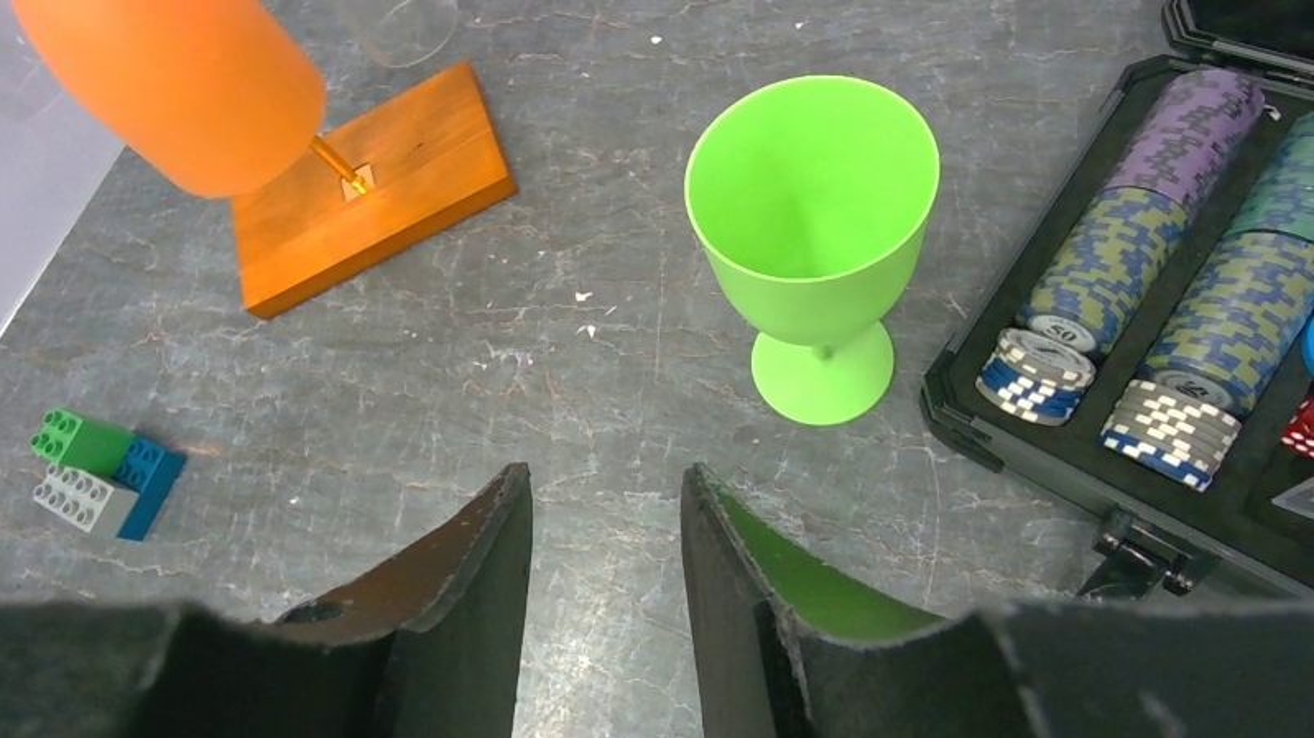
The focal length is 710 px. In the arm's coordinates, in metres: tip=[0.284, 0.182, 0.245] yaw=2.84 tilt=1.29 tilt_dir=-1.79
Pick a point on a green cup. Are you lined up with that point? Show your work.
Green cup: pixel (813, 176)
Going straight down, the gripper lands at: (743, 597)
Error right in the image ~ 0.054 m
Error up in the image ~ 0.154 m
Image right, in the arm's axes = (cos(yaw), sin(yaw)) = (cos(2.84), sin(2.84)) = (-0.955, 0.297)
Image up, in the arm's axes = (-sin(yaw), cos(yaw)) = (-0.297, -0.955)
Move = error right * image right + error up * image up = 0.054 * (-0.955, 0.297) + 0.154 * (-0.297, -0.955) = (-0.097, -0.131) m
Target = tip + move = (0.284, 0.182) + (-0.097, -0.131) = (0.187, 0.051) m
Distance to move = sqrt((-0.097)**2 + (-0.131)**2) = 0.163 m
Lined up (within 0.02 m)? 0.163 >= 0.02, so no
